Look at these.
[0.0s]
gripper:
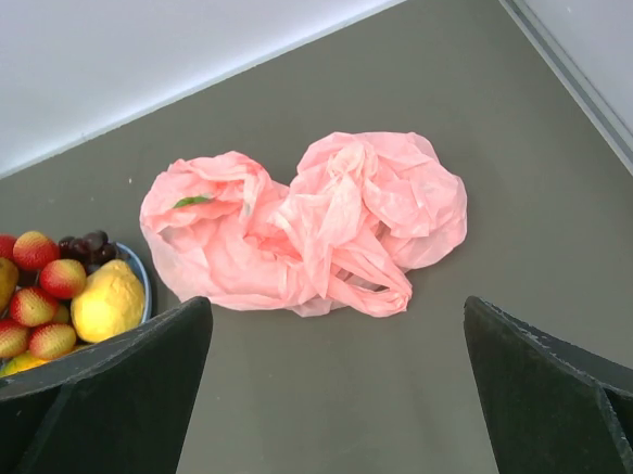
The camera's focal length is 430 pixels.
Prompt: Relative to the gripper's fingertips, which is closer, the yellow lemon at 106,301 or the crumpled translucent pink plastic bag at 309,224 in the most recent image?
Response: The crumpled translucent pink plastic bag

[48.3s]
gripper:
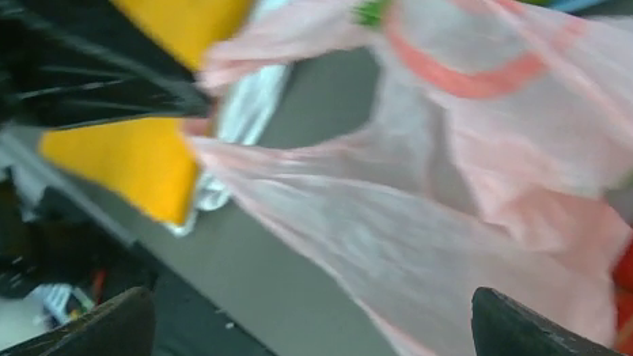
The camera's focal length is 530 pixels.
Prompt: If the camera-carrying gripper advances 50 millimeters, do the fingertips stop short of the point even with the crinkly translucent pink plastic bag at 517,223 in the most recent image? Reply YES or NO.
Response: YES

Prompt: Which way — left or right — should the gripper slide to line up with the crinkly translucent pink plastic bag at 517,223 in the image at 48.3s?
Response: Right

